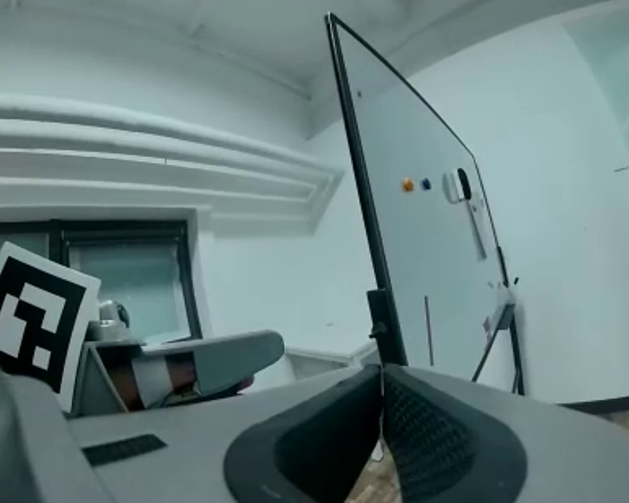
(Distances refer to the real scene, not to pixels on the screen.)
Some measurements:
As the crow flies, point (515, 198) to point (324, 178) is 1.55m.
As the crow flies, point (340, 302) to point (355, 270) is 0.35m.
As the crow flies, point (535, 191) to point (236, 306) is 2.05m.
Ranking point (515, 198) and point (236, 306) by depth, the farther comes out as point (236, 306).
In terms of distance to the camera, between point (535, 191) and point (355, 270) the larger belongs to point (355, 270).
